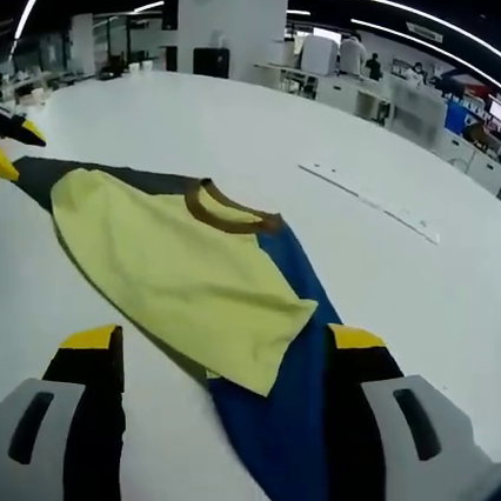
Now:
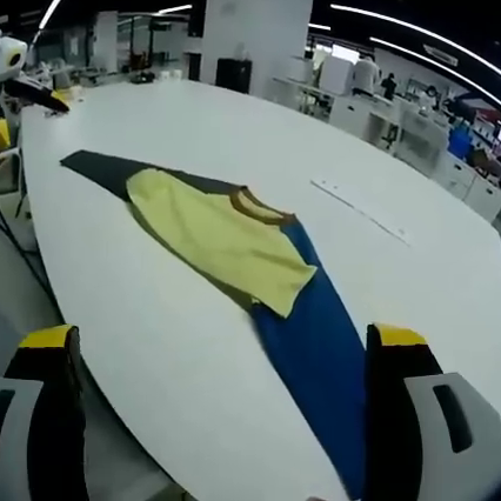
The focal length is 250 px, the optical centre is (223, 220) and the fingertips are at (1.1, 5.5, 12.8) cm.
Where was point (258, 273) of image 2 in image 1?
[219, 325]
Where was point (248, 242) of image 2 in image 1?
[206, 271]
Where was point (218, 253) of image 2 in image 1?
[157, 291]
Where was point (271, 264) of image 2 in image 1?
[241, 306]
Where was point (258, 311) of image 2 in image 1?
[217, 388]
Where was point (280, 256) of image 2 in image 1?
[256, 293]
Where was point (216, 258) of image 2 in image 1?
[153, 298]
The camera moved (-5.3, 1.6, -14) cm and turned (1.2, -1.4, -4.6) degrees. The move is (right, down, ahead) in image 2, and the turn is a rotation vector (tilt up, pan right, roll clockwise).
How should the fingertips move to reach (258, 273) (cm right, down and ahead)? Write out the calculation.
In image 1: (219, 325)
Lens distortion: small
Corrected for the turn = (219, 325) rotated by (-1.2, 1.4, 4.6) degrees = (216, 331)
Parallax in y = 331 − 273 = 58 px
Pixels from centre = 331 − 220 = 111 px
Depth = (focal length × move down − pixels from centre × move ahead) / parallax = (250 × 1.6 − 111 × (-14)) / 58 = (400 − (-1554)) / 58 = 1954 / 58 = 33.7 cm
Right of the camera ≈ 4.8 cm
Down from the camera ≈ 7.3 cm
Offset = (right, down, depth) − fingertips = (4.8, 7.3, 33.7) − (1.1, 5.5, 12.8) = (3.7, 1.8, 20.9) cm
Between the fingers? no
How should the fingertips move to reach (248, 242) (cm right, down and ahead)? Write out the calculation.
In image 1: (206, 271)
Lens distortion: small
Corrected for the turn = (206, 271) rotated by (-1.2, 1.4, 4.6) degrees = (208, 275)
Parallax in x = 208 − 248 = -40 px
Pixels from centre = 208 − 223 = -15 px
Depth = (focal length × move right − pixels from centre × move ahead) / parallax = (250 × (-5.3) − (-15) × (-14)) / (-40) = (-1325 − 210) / (-40) = -1535 / (-40) = 38.4 cm
Right of the camera ≈ 3.9 cm
Down from the camera ≈ 3.5 cm
Offset = (right, down, depth) − fingertips = (3.9, 3.5, 38.4) − (1.1, 5.5, 12.8) = (2.8, -2.0, 25.6) cm
Between the fingers? no
